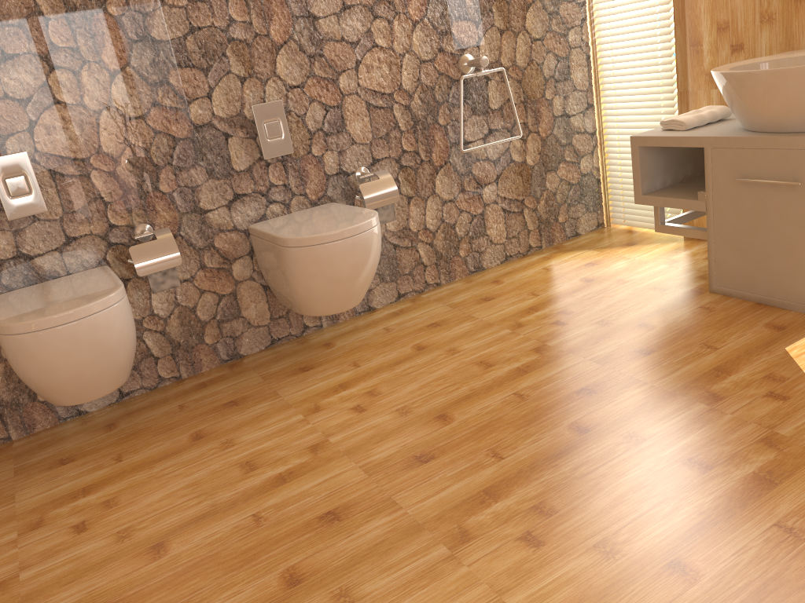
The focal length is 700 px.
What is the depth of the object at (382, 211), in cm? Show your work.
Edge pixels: (356, 199), (395, 207)
Physical size ≈ 15.9 cm
Size in pixels = √((395 - 356)² + (207 - 199)²) = 40 px
Distance from the camera = focal length · physical size / size in pixels = 700 · 15.9 / 40 = 278.2 cm
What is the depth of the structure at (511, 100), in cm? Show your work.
Edge pixels: (483, 65), (483, 148)
Physical size ≈ 35.0 cm
Size in pixels = 148 - 65 = 83 px
Distance from the camera = focal length · physical size / size in pixels = 700 · 35.0 / 83 = 295.2 cm
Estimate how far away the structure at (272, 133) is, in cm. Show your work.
Edge pixels: (266, 102), (279, 156)
Physical size ≈ 20.8 cm
Size in pixels = √((279 - 266)² + (156 - 102)²) = 56 px
Distance from the camera = focal length · physical size / size in pixels = 700 · 20.8 / 56 = 260.0 cm
